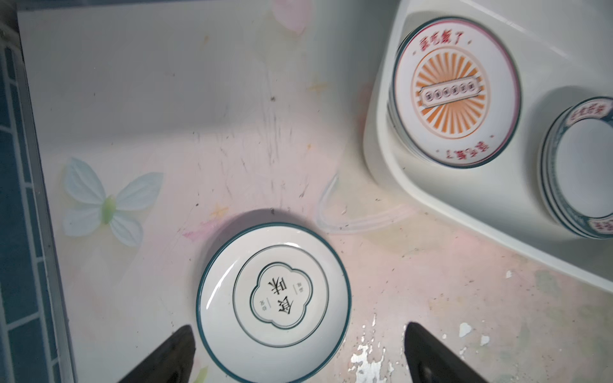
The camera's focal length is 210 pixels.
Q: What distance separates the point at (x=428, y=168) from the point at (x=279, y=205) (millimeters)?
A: 209 mm.
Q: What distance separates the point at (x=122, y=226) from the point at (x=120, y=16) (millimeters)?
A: 235 mm.
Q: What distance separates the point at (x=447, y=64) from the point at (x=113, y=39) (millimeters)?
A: 418 mm.
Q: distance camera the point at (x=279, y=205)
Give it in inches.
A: 11 in.
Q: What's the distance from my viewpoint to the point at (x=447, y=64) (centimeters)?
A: 28 cm.
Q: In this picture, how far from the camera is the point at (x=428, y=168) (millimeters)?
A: 293 mm.
